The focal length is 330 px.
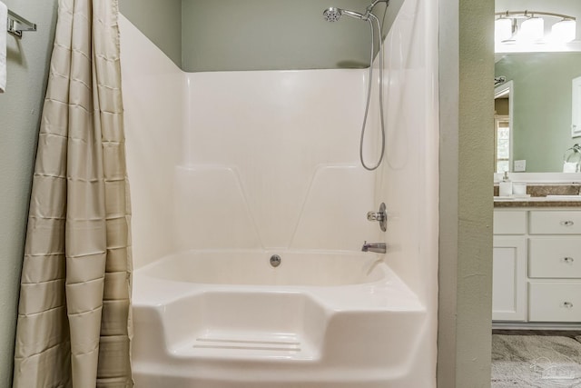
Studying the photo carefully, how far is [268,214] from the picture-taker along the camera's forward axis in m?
2.26

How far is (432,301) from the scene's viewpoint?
3.66 feet

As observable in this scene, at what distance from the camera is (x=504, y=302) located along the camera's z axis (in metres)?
2.19

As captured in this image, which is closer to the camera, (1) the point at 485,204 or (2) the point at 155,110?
(1) the point at 485,204

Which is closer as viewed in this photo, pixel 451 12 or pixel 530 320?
pixel 451 12

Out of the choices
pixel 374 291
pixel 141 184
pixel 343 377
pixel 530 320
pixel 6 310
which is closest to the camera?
pixel 6 310

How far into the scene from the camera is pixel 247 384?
1.11 metres

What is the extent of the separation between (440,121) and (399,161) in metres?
0.44

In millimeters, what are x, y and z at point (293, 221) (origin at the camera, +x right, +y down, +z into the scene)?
(22, 185, 2246)

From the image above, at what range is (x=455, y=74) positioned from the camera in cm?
100

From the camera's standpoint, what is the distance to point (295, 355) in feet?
3.66

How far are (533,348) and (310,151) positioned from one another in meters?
1.82

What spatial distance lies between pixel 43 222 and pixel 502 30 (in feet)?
10.1

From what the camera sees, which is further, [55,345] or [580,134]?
[580,134]

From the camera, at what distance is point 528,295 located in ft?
7.15

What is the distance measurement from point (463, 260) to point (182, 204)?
70.9 inches

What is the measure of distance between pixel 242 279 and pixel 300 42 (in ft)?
5.42

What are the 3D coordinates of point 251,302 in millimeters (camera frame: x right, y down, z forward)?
(-143, 401, 1229)

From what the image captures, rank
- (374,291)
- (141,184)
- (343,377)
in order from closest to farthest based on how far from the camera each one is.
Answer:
(343,377), (374,291), (141,184)

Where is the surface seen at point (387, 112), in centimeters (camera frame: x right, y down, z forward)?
(52, -44, 178)

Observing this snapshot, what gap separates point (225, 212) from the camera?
2270 mm

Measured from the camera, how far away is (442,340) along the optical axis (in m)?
1.08

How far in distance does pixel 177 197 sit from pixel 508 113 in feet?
8.63
